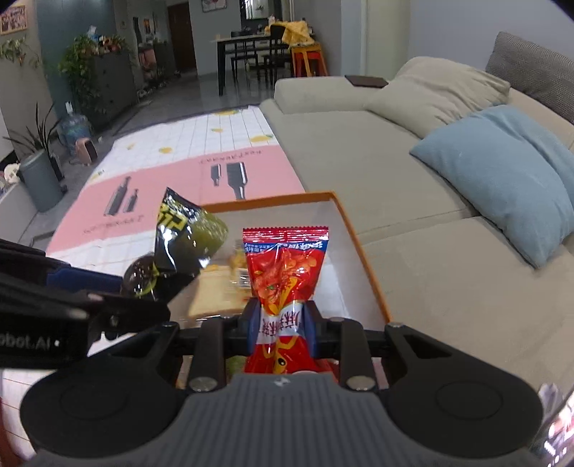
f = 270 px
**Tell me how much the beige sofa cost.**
I can't tell what the sofa cost from a photo.

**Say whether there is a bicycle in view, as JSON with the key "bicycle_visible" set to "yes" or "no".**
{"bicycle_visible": "no"}

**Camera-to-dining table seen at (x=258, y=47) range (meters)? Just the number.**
2.989

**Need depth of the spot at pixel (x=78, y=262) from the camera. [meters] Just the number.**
0.422

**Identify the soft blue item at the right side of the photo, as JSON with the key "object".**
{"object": "cushion"}

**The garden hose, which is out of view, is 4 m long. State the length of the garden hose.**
The garden hose is 4 m long.

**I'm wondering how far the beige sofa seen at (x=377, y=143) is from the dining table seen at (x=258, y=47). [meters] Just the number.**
3.386

